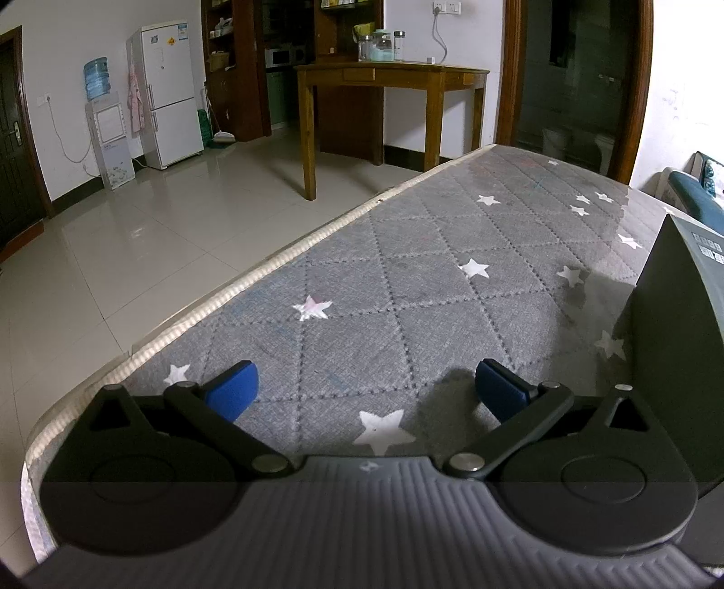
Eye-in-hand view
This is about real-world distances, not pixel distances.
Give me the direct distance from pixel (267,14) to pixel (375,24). 1.86 m
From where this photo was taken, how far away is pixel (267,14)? 2.59 m
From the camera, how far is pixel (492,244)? 0.24 m
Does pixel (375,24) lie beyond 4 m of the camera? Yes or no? no
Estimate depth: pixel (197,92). 2.68 m
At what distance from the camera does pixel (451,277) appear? 0.21 m
